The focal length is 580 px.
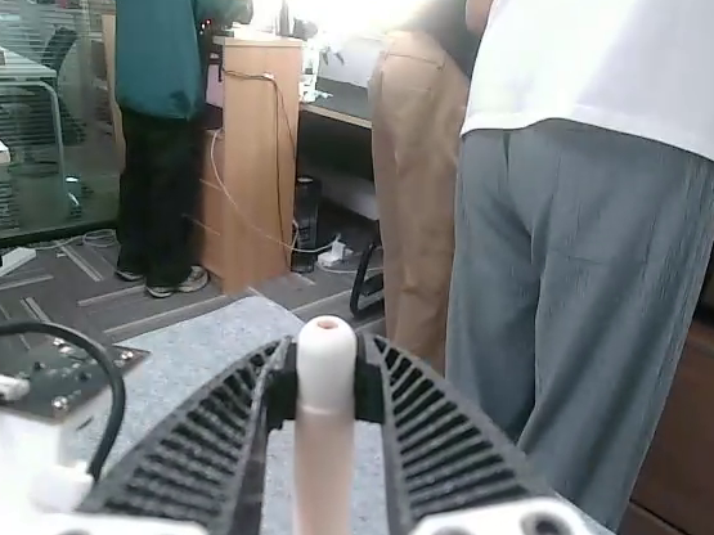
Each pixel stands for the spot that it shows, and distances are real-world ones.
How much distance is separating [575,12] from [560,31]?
0.075 feet

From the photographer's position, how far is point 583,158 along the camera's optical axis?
0.603 m

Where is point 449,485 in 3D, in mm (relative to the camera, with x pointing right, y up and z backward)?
(13, -32, -86)

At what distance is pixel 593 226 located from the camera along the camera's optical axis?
2.007 feet

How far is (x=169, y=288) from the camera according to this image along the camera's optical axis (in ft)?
6.025

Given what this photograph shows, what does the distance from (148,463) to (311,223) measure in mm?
2004

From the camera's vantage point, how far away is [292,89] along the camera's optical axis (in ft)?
5.609

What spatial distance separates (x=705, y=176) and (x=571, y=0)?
0.225 metres

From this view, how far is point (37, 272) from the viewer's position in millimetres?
1866

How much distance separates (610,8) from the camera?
56.5 cm

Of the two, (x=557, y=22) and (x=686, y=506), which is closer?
(x=557, y=22)

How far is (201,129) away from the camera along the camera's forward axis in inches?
66.60

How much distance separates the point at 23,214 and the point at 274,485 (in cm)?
195.4

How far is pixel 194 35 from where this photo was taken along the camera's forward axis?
154.1cm

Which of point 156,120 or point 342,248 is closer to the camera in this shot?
point 156,120

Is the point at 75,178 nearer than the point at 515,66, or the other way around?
the point at 515,66

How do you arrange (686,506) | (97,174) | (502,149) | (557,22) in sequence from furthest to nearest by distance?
(97,174)
(686,506)
(502,149)
(557,22)

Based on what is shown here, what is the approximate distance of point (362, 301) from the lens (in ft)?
6.224

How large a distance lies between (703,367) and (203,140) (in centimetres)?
137.5

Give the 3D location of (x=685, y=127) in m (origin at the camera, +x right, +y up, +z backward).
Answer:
(0.318, 0.136, -0.562)

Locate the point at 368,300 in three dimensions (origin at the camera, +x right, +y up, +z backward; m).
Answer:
(0.038, -0.107, -1.912)

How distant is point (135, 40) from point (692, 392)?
1.497 metres

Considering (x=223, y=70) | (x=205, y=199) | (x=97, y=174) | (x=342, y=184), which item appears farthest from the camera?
(x=97, y=174)
